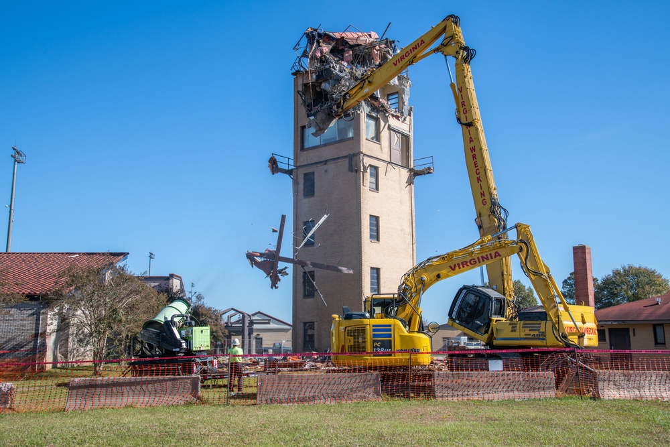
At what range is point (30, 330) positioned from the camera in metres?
24.1

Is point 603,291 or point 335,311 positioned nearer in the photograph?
point 335,311

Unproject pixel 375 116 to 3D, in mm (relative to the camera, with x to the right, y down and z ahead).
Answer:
(2341, -6191, 33750)

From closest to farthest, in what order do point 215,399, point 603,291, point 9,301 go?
point 215,399 < point 9,301 < point 603,291

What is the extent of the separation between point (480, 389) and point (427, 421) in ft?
13.1

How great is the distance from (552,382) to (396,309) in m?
5.17

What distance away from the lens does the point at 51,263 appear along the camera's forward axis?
28.4 m

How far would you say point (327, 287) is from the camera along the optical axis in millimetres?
32406

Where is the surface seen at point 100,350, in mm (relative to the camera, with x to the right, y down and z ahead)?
(-9397, 5082, 23453)

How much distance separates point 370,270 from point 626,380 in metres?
19.5

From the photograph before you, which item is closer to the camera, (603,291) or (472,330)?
(472,330)

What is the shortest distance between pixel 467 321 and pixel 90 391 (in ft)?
36.7

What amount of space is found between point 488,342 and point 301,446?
11272 mm

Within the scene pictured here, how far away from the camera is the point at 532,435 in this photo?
8805 mm

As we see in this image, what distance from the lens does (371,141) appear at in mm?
33344

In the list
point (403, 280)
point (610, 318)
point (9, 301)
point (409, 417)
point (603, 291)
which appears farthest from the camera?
point (603, 291)

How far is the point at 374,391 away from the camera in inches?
525

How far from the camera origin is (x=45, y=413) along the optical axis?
38.5ft

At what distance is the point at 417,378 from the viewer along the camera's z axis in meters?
15.2

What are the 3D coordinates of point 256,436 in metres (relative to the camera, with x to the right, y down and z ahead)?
(-1.18, 3.20, 8.79)

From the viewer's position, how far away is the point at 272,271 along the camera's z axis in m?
31.5

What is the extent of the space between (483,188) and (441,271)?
331cm

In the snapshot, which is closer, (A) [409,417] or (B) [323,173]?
(A) [409,417]
